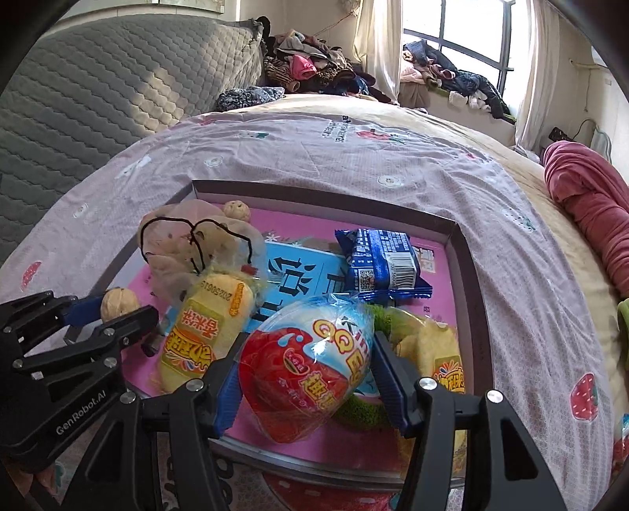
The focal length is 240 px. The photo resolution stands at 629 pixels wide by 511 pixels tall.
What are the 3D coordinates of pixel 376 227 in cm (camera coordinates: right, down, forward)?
(6.4, -4.7, 23.5)

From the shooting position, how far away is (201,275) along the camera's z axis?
0.14 metres

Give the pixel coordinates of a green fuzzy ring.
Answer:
(364, 411)

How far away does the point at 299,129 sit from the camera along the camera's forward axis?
1.509 feet

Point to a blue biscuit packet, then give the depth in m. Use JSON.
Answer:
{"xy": [379, 263], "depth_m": 0.173}

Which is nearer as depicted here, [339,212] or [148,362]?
[148,362]

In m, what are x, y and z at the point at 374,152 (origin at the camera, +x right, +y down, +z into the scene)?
(0.109, -0.214, 0.375)

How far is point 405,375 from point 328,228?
0.580ft

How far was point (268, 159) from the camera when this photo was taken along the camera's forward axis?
1.101 feet

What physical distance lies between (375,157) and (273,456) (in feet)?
1.33

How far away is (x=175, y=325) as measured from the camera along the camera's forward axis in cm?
12.1

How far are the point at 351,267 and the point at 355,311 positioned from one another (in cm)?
7.1

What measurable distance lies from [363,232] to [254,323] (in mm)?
112

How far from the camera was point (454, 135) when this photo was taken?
2.387 ft

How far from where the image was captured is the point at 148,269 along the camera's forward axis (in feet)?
0.64

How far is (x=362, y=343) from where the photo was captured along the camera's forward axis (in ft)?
0.32

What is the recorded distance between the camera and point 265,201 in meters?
0.25

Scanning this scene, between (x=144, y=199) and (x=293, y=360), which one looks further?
(x=144, y=199)

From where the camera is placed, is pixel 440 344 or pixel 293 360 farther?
pixel 440 344
